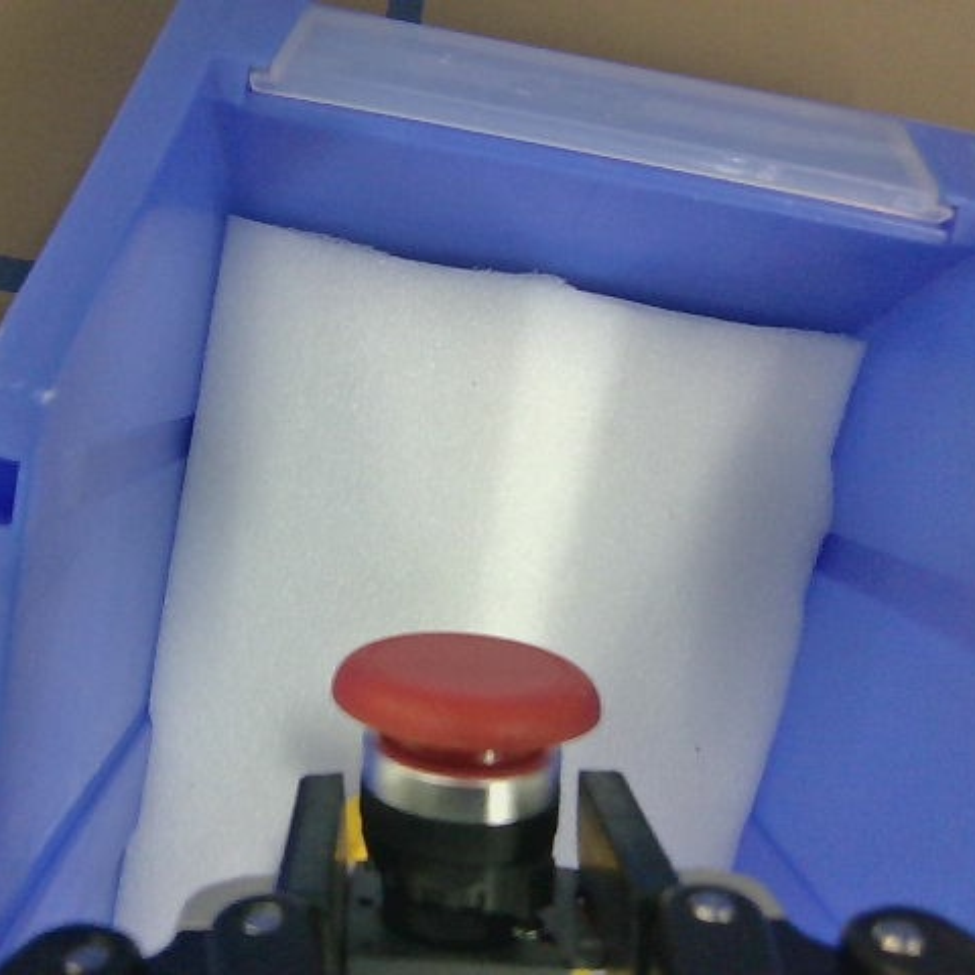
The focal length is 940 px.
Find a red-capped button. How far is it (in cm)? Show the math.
Location: (437, 691)
Edge pixels: (333, 690), (597, 699)
Size in the image = √((597 - 333)² + (699 - 690)²) = 264 px
Physical size ≈ 4.1 cm
Depth = focal length · physical size / size in the image = 940 · 4.1 / 264 = 14.6 cm
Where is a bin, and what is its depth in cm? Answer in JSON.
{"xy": [423, 143], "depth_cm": 21.0}
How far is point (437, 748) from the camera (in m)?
0.138
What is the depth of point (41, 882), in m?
0.187
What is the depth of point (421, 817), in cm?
13.6
